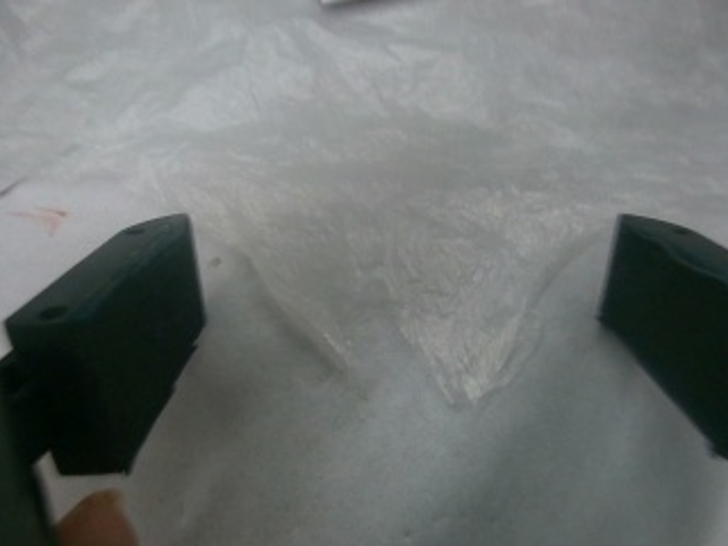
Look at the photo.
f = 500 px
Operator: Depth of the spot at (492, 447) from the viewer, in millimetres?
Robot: 90 millimeters.
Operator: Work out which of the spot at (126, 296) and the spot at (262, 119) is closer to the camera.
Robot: The spot at (126, 296).
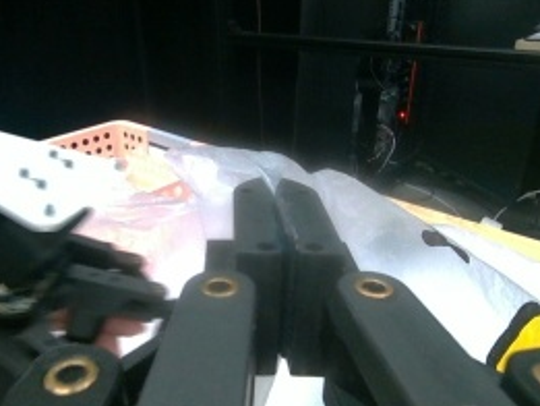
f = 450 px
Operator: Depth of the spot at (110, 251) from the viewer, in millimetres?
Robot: 224 millimeters.
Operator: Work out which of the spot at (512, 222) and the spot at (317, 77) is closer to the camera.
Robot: The spot at (317, 77).
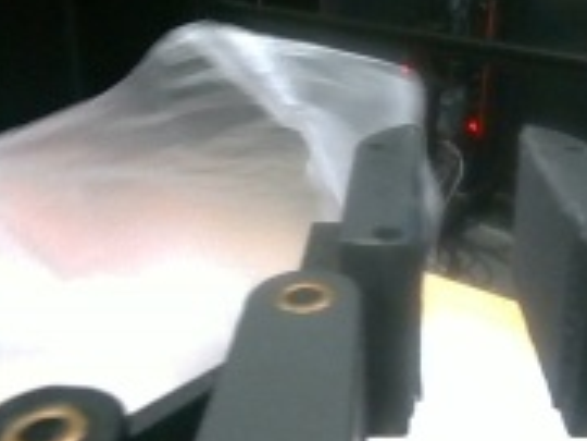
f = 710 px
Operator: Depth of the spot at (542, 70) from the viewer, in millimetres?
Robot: 1087 millimeters.
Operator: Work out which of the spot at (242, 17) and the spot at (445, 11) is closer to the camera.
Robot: The spot at (242, 17).
